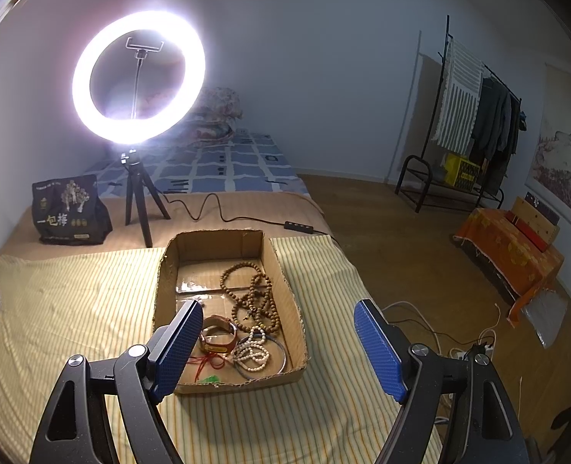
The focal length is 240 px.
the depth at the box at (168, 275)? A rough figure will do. 33 centimetres
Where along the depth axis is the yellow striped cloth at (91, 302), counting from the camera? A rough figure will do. 28 centimetres
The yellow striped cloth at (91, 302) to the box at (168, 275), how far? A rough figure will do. 16 centimetres
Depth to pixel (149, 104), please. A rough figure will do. 33 centimetres
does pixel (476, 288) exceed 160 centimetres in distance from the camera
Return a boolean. false
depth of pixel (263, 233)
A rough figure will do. 41 centimetres
